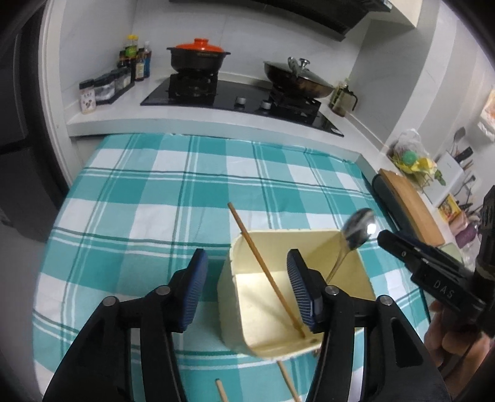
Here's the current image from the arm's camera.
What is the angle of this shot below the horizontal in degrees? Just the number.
46
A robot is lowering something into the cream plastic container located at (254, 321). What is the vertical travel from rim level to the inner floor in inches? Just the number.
4.7
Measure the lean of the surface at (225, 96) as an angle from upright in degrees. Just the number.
89
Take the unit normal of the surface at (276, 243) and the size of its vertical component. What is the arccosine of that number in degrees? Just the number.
84
